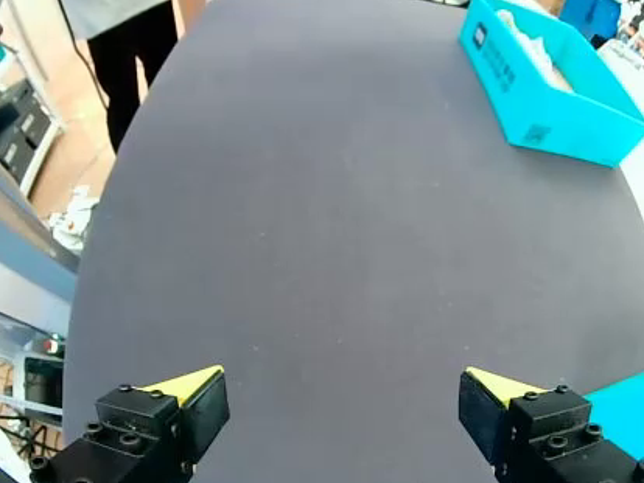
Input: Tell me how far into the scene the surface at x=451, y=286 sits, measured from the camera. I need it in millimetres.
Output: ~363 millimeters
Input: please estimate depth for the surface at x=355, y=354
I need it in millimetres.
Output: ~329 millimeters
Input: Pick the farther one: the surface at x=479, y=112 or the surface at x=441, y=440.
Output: the surface at x=479, y=112
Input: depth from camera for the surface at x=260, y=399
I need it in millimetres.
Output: ~306 millimeters
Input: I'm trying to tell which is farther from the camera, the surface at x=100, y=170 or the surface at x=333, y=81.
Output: the surface at x=100, y=170
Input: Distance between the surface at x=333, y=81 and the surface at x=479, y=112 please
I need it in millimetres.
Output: ~263 millimeters
